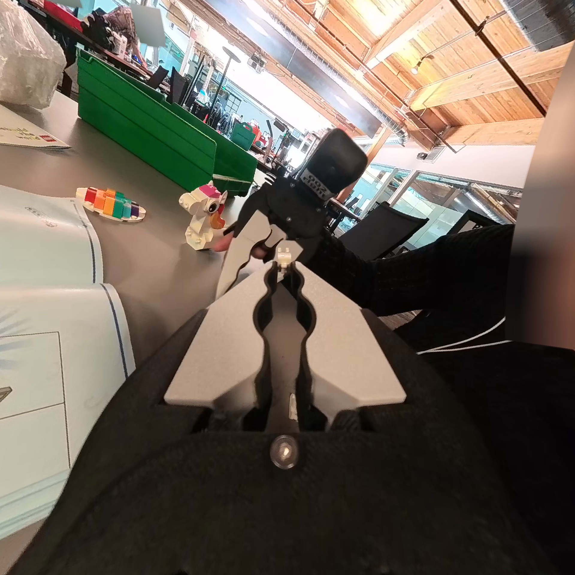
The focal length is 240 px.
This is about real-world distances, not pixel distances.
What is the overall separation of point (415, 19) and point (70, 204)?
191.64 inches

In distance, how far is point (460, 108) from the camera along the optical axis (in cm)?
437.3

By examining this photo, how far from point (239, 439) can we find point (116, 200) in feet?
1.004

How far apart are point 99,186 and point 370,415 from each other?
0.376 metres

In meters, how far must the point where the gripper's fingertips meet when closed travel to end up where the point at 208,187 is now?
0.167

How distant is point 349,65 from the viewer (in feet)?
14.902

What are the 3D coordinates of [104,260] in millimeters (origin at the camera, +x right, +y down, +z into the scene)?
(-155, -23, 204)

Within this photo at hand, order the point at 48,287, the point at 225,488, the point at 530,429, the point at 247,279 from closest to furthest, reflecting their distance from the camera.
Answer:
the point at 225,488, the point at 247,279, the point at 48,287, the point at 530,429

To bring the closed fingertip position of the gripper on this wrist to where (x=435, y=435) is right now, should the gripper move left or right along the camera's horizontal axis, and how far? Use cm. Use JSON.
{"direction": "right", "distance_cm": 3.5}

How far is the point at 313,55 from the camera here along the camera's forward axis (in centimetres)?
446.5

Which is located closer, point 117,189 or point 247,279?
point 247,279

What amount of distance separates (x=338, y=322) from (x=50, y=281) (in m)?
0.186

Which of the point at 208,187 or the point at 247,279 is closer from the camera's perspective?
the point at 247,279

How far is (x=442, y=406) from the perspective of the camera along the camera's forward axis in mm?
63

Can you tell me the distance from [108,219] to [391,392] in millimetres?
302

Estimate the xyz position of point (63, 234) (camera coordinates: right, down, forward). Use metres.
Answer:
(-0.163, -0.039, 0.175)

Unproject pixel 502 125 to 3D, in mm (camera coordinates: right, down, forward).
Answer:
(3584, -2710, 4024)

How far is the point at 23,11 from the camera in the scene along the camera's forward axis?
305 millimetres

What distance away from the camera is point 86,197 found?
25.0cm

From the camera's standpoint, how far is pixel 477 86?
3443mm

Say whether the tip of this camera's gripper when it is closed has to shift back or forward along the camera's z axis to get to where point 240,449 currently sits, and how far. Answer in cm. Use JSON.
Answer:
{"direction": "back", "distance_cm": 10.2}

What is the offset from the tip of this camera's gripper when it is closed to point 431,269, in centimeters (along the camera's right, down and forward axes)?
(22.2, -1.3, 22.0)

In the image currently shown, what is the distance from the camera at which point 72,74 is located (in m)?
2.472

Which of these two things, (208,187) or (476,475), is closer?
(476,475)

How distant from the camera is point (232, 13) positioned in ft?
14.072

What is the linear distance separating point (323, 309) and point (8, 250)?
19.4 cm

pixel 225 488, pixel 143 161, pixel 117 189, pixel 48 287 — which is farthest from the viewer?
pixel 143 161
